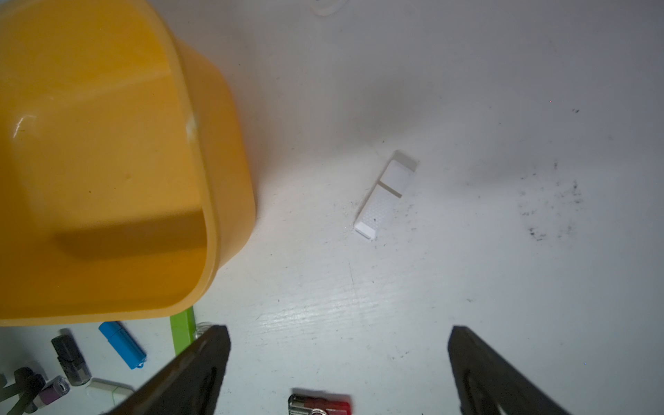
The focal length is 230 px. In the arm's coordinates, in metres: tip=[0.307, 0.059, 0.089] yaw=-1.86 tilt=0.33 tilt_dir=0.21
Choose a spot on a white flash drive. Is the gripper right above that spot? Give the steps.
White flash drive: pixel (386, 195)
Spot straight below the gripper: (350, 259)
Error right in the image ≈ 0.024 m
Error up in the image ≈ 0.047 m
Image right, in the arm's axes = (cos(yaw), sin(yaw)) = (cos(-1.86), sin(-1.86)) = (-0.285, -0.958)
Image up, in the arm's axes = (-sin(yaw), cos(yaw)) = (0.958, -0.285)
Move = error right · image right + error up · image up = 0.024 · (-0.285, -0.958) + 0.047 · (0.958, -0.285) = (0.038, -0.036) m
New position = tip + move = (0.307, 0.059) + (0.038, -0.036) = (0.345, 0.023) m
Distance to move = √(0.038² + (-0.036)²) = 0.052 m
Lined up (within 0.02 m)? 0.052 ≥ 0.02, so no
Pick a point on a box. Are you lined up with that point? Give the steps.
Box: pixel (108, 161)
Spot straight below the gripper: (350, 259)
Error right in the image ≈ -0.204 m
Error up in the image ≈ 0.065 m
Image right, in the arm's axes = (cos(yaw), sin(yaw)) = (cos(-1.86), sin(-1.86)) = (-0.285, -0.958)
Image up, in the arm's axes = (-sin(yaw), cos(yaw)) = (0.958, -0.285)
Move = error right · image right + error up · image up = -0.204 · (-0.285, -0.958) + 0.065 · (0.958, -0.285) = (0.120, 0.177) m
New position = tip + move = (0.307, 0.059) + (0.120, 0.177) = (0.427, 0.236) m
Distance to move = √(0.120² + 0.177²) = 0.214 m
Lined up (within 0.02 m)? 0.214 ≥ 0.02, so no
